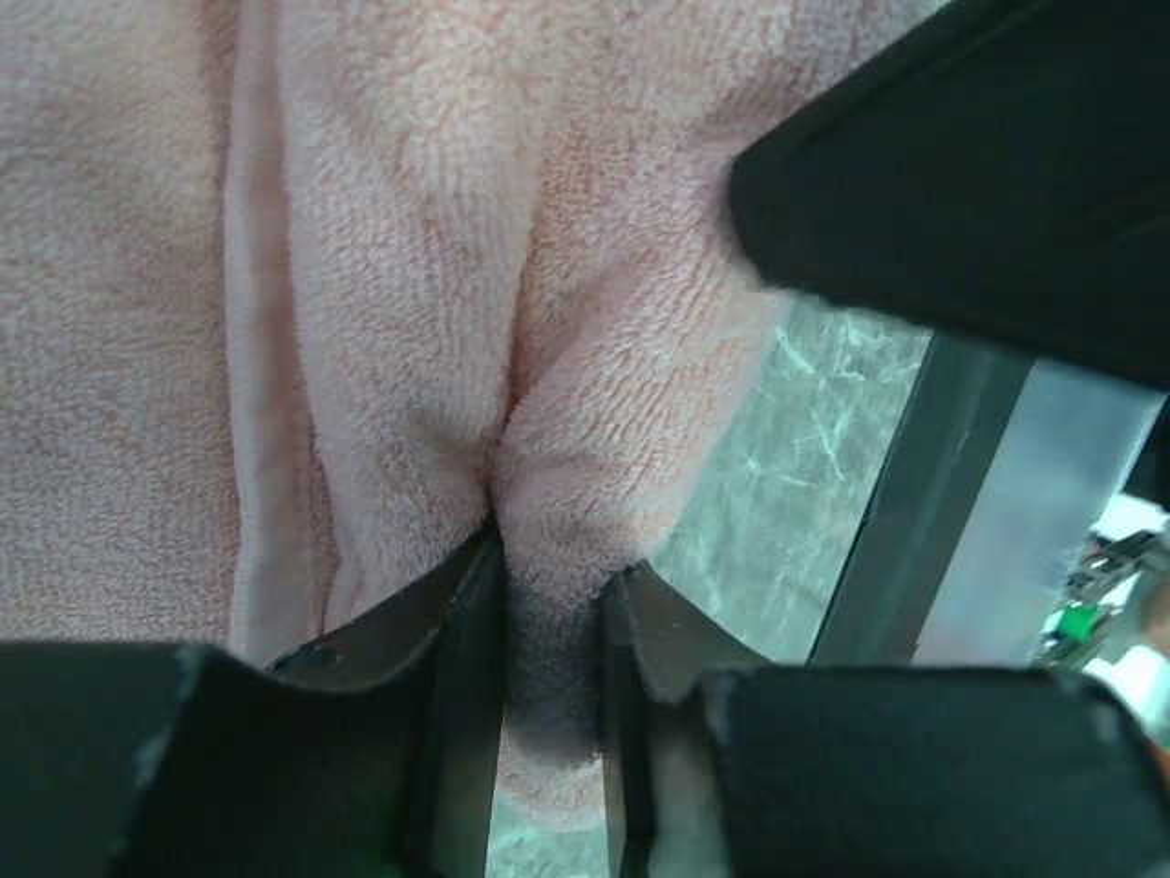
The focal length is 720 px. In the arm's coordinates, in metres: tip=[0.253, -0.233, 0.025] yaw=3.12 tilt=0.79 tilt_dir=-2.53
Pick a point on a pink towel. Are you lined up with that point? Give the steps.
Pink towel: pixel (372, 273)
Going straight down, the gripper lands at: (502, 491)
Offset right in the picture ~ -0.037 m
Offset up in the picture ~ 0.059 m
Picture right, in the arm's axes = (cos(yaw), sin(yaw)) = (cos(3.12), sin(3.12)) = (-1.000, 0.022)
Picture up, in the arm's axes = (-sin(yaw), cos(yaw)) = (-0.022, -1.000)
Move = offset right * picture right + offset up * picture up = -0.037 * (-1.000, 0.022) + 0.059 * (-0.022, -1.000) = (0.036, -0.060) m
New position = tip + move = (0.253, -0.233) + (0.036, -0.060) = (0.289, -0.293) m
Length of the move = sqrt(0.036**2 + (-0.060)**2) = 0.070 m
Lined up (within 0.02 m)? 0.070 >= 0.02, so no
